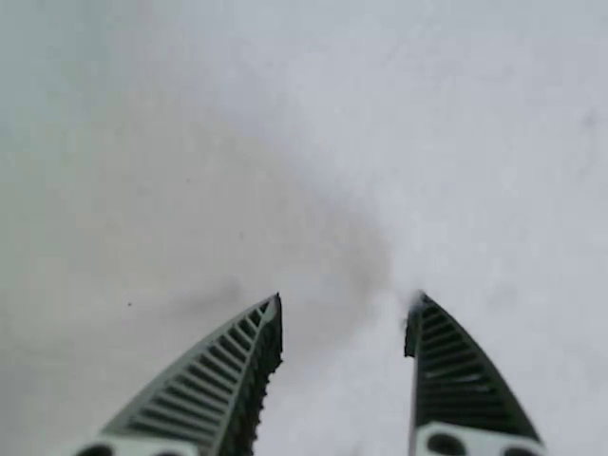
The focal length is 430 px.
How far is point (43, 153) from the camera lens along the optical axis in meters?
0.13

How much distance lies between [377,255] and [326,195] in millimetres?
26

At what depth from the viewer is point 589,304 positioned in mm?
146

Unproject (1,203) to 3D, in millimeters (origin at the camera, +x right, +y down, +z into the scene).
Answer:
(-90, -7, 127)

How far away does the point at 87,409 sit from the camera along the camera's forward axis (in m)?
0.13

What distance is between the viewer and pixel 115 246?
5.15 inches

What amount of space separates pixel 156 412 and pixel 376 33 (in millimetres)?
123

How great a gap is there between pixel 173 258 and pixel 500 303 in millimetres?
107

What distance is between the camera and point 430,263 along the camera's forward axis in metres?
0.14

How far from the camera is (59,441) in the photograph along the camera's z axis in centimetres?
13.1

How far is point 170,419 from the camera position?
82 mm

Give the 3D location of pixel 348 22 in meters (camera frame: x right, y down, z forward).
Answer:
(0.014, -0.065, 0.136)

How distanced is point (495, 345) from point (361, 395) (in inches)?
1.89

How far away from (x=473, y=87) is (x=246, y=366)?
0.367ft

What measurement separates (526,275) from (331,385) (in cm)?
7.5

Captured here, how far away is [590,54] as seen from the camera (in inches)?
5.68

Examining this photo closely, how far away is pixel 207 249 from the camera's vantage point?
0.438 feet

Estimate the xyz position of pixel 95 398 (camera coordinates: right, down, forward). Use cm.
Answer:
(-6.4, 5.2, 13.2)
